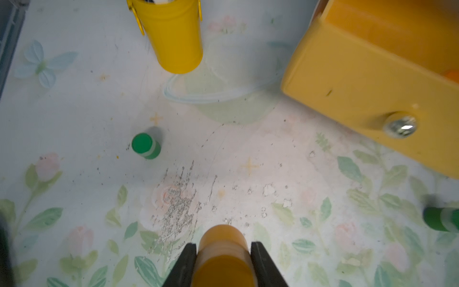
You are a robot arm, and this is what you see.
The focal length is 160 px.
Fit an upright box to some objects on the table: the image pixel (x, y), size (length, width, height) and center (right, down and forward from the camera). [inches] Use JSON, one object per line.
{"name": "green cylinder", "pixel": [142, 144], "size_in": [1.3, 1.2, 1.4], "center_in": [-5.1, 0.3, 10.0]}

